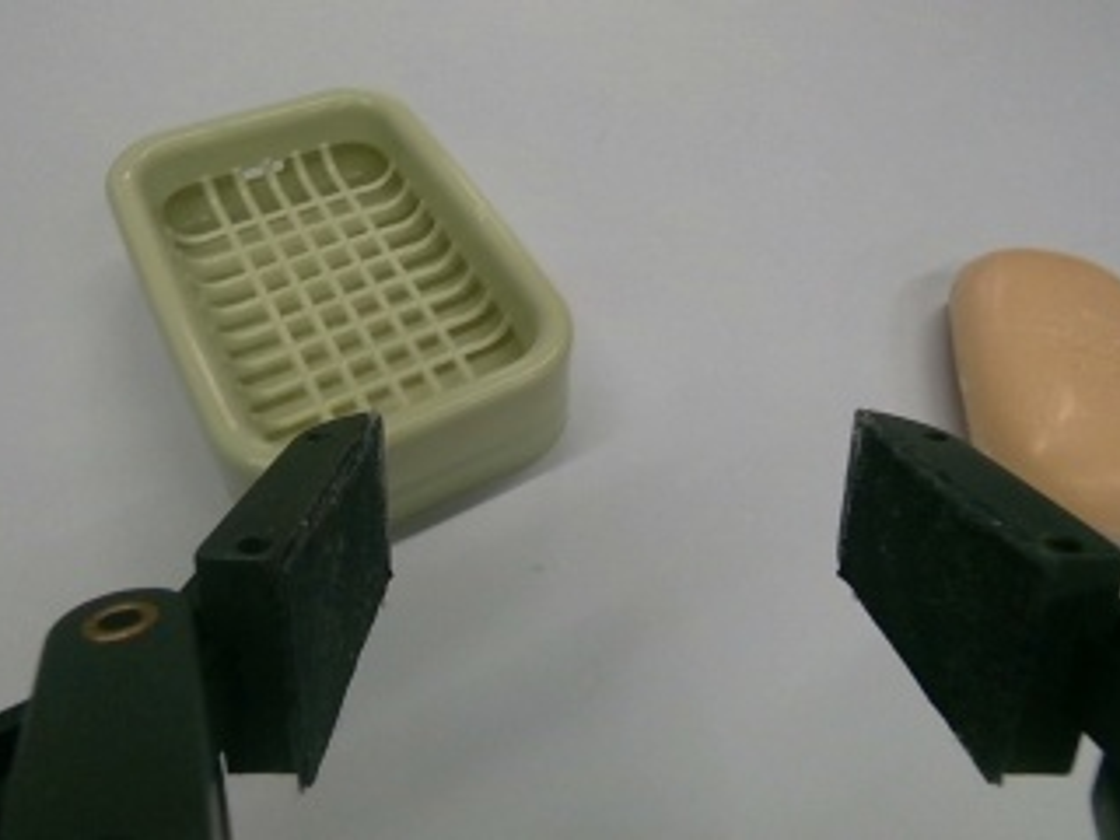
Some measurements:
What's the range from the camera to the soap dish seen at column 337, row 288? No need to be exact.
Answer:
about 8 in
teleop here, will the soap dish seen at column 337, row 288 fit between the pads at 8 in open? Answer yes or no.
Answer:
yes
